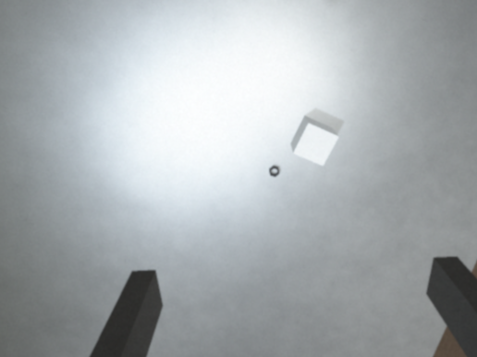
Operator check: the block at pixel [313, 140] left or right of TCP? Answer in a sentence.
Pretty sure it's right.
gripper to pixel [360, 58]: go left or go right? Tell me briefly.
Hmm, right.
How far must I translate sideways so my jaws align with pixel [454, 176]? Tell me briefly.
Maybe 25.5 centimetres right.
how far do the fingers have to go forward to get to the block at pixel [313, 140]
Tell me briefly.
Still 29.5 centimetres.
